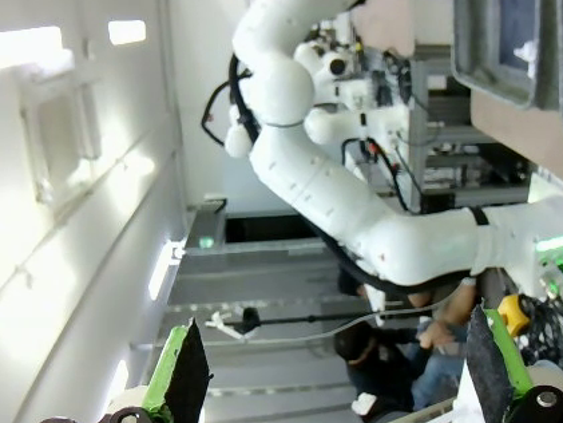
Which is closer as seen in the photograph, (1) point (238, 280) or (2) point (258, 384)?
(2) point (258, 384)

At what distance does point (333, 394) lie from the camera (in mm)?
4169

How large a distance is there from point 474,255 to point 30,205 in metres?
2.268

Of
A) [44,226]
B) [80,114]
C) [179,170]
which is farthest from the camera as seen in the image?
[179,170]

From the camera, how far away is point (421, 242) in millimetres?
776

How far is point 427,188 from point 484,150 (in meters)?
0.449

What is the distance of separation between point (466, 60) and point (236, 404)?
388.1cm

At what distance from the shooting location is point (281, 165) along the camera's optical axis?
2.620ft

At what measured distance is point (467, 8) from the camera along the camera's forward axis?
758mm

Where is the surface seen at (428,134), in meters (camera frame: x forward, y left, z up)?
(1.819, -0.567, 0.297)

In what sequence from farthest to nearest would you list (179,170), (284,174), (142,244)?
(179,170), (142,244), (284,174)

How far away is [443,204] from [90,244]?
217.5 centimetres

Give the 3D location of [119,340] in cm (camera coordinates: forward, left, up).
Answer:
(334.1, 117.7, -93.2)

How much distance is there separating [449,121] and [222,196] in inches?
173.23

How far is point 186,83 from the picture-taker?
18.841ft

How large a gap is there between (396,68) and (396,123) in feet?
0.753

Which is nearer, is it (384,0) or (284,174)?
(284,174)

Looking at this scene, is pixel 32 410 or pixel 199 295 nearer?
pixel 32 410

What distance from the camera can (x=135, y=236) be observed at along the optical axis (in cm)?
393.9

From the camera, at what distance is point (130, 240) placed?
380.5 cm

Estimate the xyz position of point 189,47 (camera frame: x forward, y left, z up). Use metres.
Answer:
(5.617, 1.128, 1.965)

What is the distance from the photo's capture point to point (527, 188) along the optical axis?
1977 millimetres

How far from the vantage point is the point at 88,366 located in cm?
278.7
